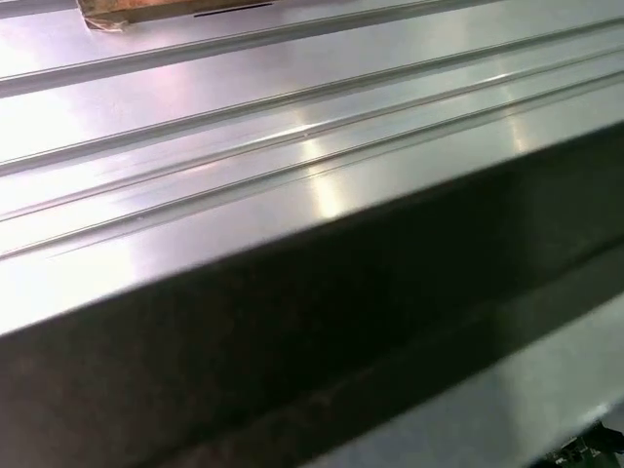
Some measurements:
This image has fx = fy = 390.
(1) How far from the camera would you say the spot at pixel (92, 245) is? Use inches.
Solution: Its depth is about 7.1 inches.
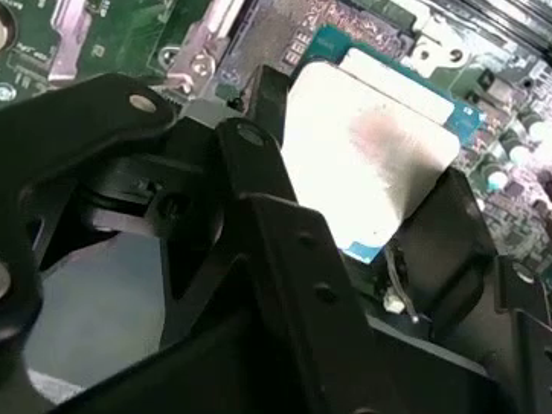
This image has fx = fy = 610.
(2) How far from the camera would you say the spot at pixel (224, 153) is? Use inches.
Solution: Its depth is about 4.2 inches.
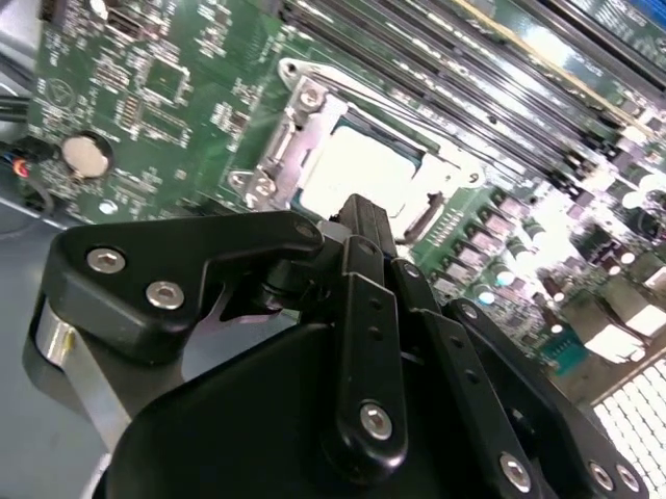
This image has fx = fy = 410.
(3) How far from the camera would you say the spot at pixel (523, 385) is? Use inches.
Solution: Its depth is about 4.0 inches.
